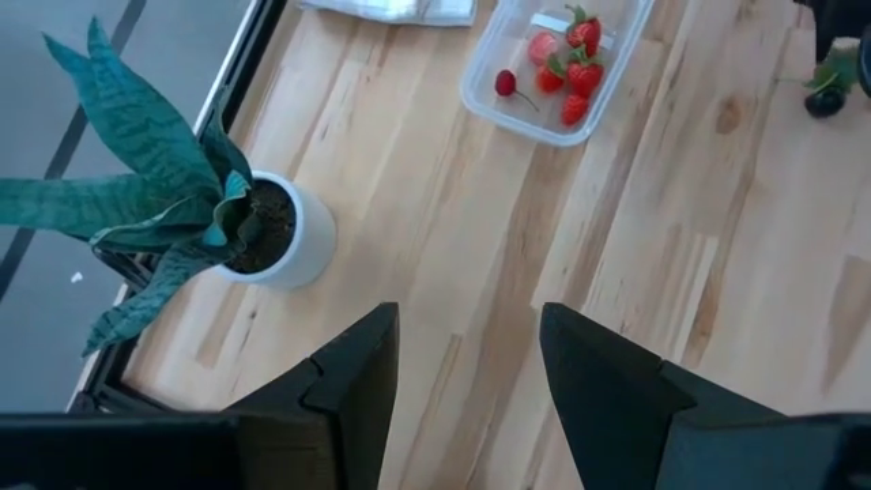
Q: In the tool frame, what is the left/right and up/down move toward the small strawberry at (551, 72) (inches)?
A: 4 in right / 3 in up.
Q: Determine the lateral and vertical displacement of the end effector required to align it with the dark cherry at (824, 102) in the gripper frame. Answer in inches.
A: 12 in right / 2 in up.
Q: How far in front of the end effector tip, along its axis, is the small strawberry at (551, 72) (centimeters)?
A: Approximately 35 cm.
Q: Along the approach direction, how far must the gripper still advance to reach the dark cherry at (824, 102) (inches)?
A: Approximately 12 in.
